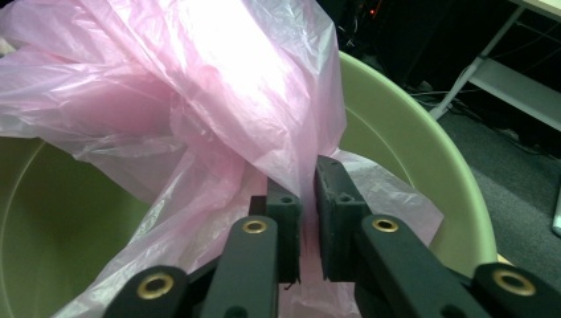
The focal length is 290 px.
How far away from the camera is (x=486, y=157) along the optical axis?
1.57 metres

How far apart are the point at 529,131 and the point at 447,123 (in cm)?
48.5

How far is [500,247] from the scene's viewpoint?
120.3cm

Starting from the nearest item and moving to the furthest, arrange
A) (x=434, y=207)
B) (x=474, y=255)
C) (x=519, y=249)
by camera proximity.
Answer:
(x=474, y=255)
(x=434, y=207)
(x=519, y=249)

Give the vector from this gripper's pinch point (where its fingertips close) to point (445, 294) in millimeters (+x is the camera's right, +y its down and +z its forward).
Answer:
(19, 17, -64)

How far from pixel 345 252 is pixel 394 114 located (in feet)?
0.41

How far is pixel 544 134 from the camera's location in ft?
5.44

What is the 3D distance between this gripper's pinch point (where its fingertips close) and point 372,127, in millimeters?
100

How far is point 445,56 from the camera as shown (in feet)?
5.10

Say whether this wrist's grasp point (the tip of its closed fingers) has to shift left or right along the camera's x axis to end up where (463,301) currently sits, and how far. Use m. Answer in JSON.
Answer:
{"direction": "right", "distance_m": 0.021}

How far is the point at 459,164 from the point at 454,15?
1507mm

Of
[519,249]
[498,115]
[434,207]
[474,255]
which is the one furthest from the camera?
[498,115]

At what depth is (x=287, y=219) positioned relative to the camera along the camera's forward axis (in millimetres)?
78

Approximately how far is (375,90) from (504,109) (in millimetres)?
1994

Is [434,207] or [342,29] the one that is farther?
[342,29]

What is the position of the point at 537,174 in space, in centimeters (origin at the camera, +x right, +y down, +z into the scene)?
(141.4, 8.4, 156.6)

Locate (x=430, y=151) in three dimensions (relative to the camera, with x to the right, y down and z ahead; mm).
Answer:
(82, -4, 157)

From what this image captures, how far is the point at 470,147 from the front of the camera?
5.246 ft

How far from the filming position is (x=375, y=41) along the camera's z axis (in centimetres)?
186.4

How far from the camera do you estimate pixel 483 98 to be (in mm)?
1717

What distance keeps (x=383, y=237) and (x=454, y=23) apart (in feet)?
5.41

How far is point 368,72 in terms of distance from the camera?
184 millimetres

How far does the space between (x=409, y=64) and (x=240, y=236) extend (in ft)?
5.46

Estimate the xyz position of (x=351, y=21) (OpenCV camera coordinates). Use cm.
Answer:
(42.1, -80.9, 169.3)

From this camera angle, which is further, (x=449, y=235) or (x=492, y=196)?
(x=492, y=196)

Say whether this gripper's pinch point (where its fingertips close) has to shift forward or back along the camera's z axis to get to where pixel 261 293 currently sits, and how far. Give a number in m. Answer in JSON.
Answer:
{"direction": "back", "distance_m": 0.062}

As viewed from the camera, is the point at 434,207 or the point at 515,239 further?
the point at 515,239
